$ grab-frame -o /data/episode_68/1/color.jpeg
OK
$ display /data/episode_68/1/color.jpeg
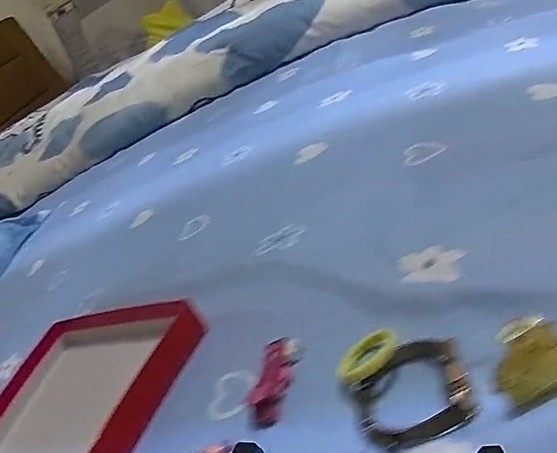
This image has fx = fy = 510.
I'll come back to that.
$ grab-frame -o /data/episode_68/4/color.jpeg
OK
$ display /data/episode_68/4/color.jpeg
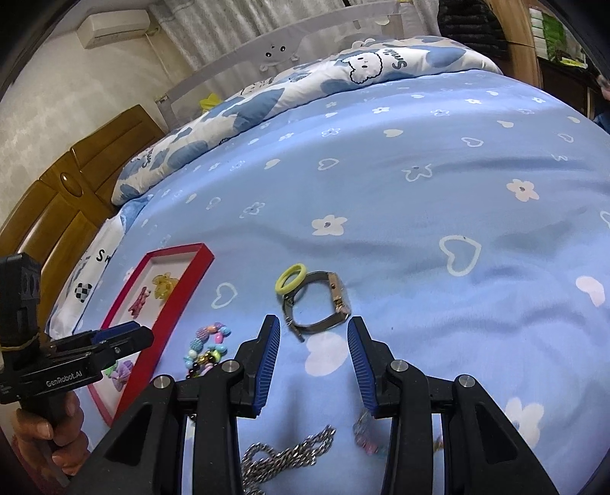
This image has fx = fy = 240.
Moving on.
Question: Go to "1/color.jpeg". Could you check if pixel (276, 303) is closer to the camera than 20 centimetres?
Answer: Nope.

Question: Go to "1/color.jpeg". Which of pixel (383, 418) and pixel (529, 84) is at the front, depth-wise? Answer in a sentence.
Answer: Pixel (383, 418) is closest.

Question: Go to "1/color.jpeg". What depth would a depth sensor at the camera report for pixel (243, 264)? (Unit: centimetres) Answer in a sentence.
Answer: The depth is 42.3 centimetres.

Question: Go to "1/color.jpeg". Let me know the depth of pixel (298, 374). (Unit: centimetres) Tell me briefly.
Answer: Roughly 28.4 centimetres from the viewpoint.

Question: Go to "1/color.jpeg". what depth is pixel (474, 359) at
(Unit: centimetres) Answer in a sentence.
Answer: The camera is 22.8 centimetres from pixel (474, 359).

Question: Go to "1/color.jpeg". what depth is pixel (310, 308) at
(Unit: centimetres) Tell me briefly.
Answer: About 33.1 centimetres from the camera.

